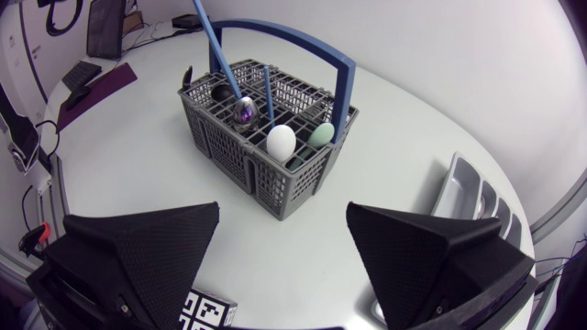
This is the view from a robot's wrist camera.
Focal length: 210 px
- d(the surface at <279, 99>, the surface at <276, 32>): 93 millimeters
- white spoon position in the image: <282, 141>
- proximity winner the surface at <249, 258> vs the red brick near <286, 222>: not in the image
